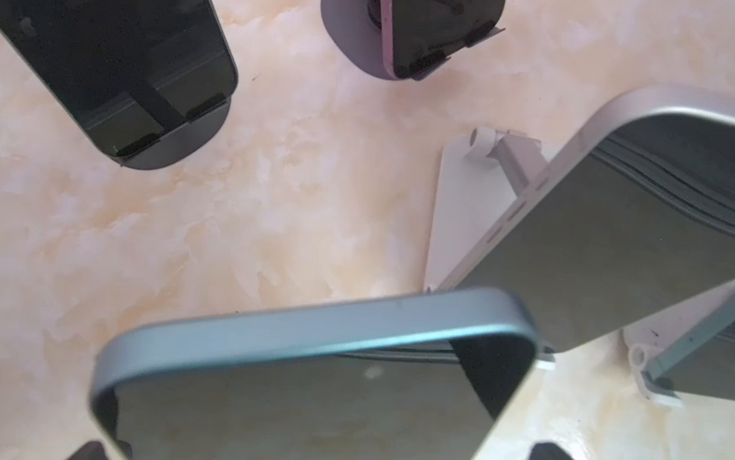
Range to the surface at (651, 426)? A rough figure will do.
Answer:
10 in
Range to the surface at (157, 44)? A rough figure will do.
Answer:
7 in
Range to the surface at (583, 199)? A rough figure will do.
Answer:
5 in
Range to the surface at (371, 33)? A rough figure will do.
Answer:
10 in
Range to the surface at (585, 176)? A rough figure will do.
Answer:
5 in
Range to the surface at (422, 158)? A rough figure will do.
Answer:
10 in
